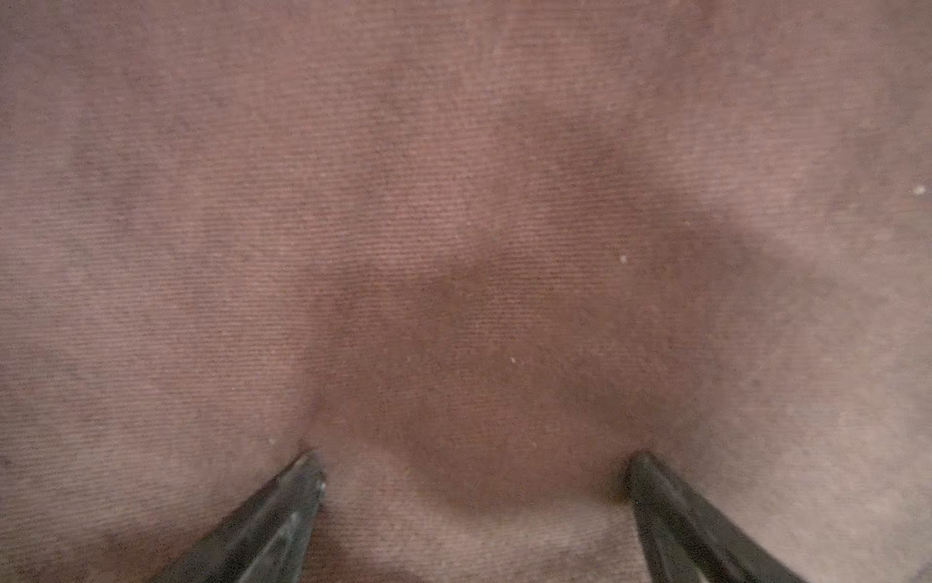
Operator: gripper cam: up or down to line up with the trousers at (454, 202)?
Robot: up
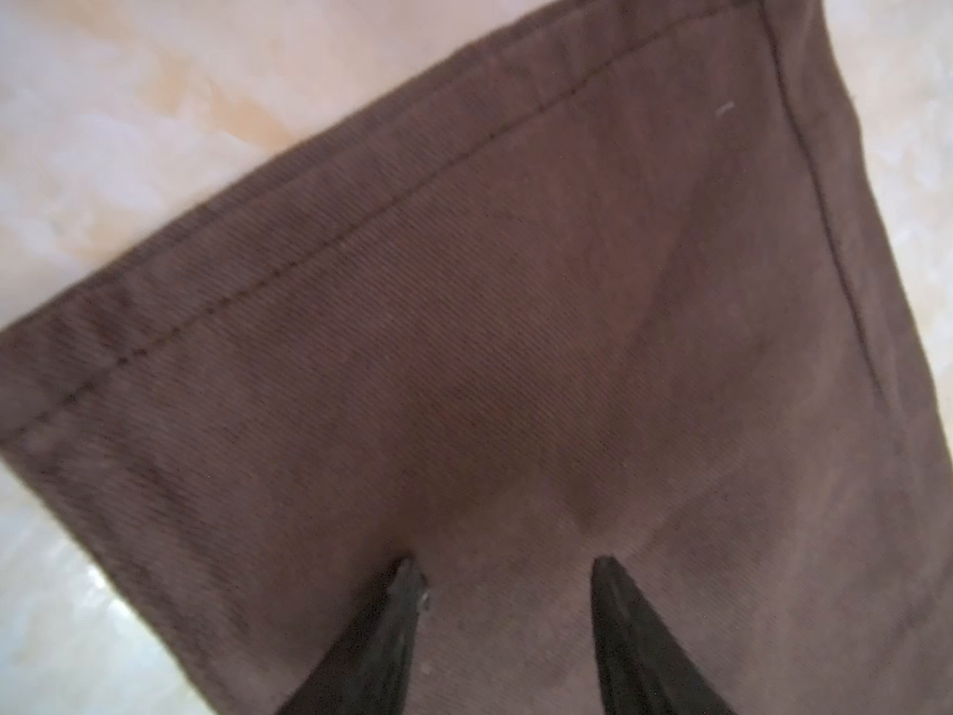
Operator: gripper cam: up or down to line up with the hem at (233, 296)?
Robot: up
